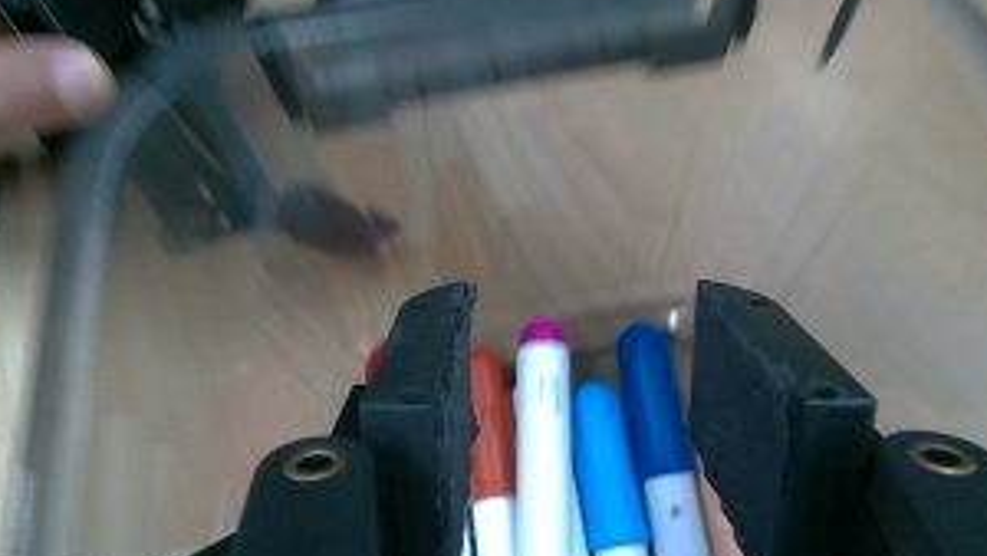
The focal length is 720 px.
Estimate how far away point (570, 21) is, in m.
0.143
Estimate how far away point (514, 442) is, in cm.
20.4
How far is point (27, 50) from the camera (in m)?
0.186
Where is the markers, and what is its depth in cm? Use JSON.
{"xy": [541, 455], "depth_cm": 19.4}
